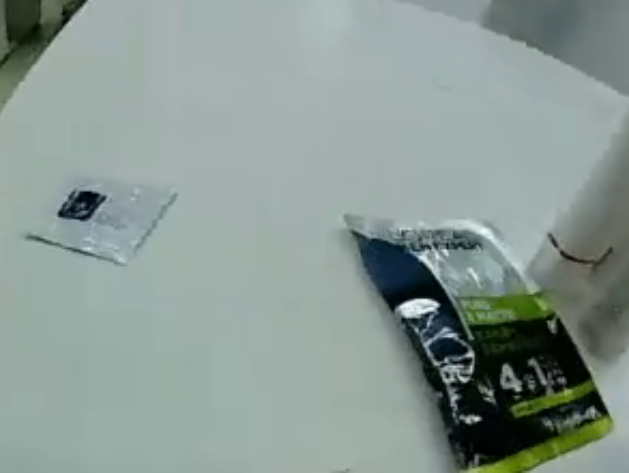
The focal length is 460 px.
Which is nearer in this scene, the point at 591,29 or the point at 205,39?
the point at 205,39

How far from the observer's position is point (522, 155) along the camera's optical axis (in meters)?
0.417

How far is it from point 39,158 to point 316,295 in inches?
7.67

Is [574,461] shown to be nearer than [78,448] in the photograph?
No

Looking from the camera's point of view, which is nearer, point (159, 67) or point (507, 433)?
point (507, 433)

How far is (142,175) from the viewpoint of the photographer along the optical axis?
251 millimetres

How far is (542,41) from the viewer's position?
103.34 inches

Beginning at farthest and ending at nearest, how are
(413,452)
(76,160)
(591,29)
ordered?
(591,29) > (76,160) > (413,452)

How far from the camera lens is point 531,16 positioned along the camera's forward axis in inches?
104.67

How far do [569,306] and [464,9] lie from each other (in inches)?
107.58

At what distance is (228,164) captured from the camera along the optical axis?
276 mm

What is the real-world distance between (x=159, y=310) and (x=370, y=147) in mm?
210

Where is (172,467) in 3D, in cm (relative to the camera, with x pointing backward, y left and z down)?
(-13.5, 4.8, 7.8)

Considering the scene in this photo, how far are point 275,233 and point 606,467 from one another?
214 mm

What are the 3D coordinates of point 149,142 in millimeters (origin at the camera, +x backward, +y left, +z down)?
(-278, 104, -64)

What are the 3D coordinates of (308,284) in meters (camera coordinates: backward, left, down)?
(-0.214, 0.003, 0.023)

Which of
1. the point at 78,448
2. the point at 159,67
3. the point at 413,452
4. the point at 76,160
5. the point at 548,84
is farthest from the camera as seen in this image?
the point at 548,84

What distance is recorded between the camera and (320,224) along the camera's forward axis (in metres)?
0.250

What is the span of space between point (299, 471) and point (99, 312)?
0.347 ft

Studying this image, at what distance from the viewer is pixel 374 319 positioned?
0.682 feet

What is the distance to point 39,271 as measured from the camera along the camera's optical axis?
0.183 meters

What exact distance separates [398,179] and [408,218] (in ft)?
0.143

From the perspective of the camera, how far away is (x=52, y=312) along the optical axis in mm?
169
